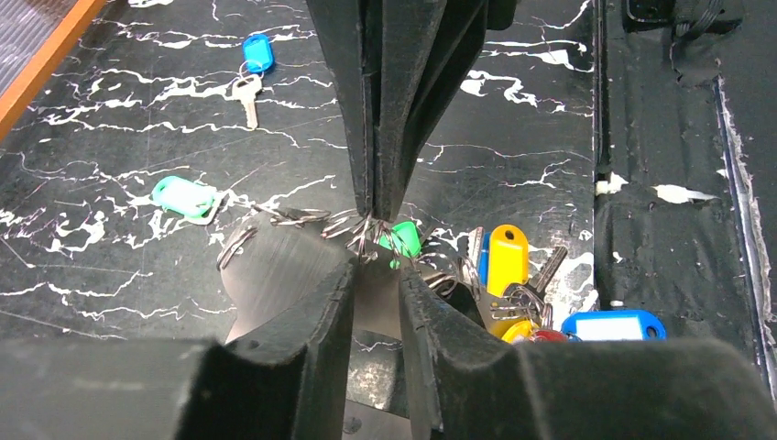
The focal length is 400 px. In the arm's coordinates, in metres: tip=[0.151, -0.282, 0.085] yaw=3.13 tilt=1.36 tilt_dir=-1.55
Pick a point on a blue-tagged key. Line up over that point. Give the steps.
Blue-tagged key: at (607, 324)
Where the gripper would land: (375, 271)
Offset right in the image ≈ 0.103 m
Offset up in the image ≈ -0.009 m
Image right, in the arm's axes = (cos(yaw), sin(yaw)) = (cos(3.13), sin(3.13)) = (-1.000, 0.012)
Image up, in the arm's axes = (-sin(yaw), cos(yaw)) = (-0.012, -1.000)
Move = offset right * image right + offset up * image up = 0.103 * (-1.000, 0.012) + (-0.009) * (-0.012, -1.000) = (-0.103, 0.010) m
Goal = tip + move = (0.151, -0.282) + (-0.103, 0.010) = (0.048, -0.272) m
Distance to move = sqrt((-0.103)^2 + 0.010^2) = 0.103 m
Already lined up (within 0.02 m)? 0.103 >= 0.02, so no
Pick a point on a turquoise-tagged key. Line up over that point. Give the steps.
Turquoise-tagged key: at (181, 196)
Where the gripper would land: (375, 271)
Offset right in the image ≈ -0.143 m
Offset up in the image ≈ 0.085 m
Image right, in the arm's axes = (cos(yaw), sin(yaw)) = (cos(3.13), sin(3.13)) = (-1.000, 0.012)
Image up, in the arm's axes = (-sin(yaw), cos(yaw)) = (-0.012, -1.000)
Move = offset right * image right + offset up * image up = -0.143 * (-1.000, 0.012) + 0.085 * (-0.012, -1.000) = (0.142, -0.087) m
Goal = tip + move = (0.151, -0.282) + (0.142, -0.087) = (0.293, -0.369) m
Distance to move = sqrt(0.142^2 + (-0.087)^2) = 0.167 m
Already lined up (within 0.02 m)? 0.167 >= 0.02, so no
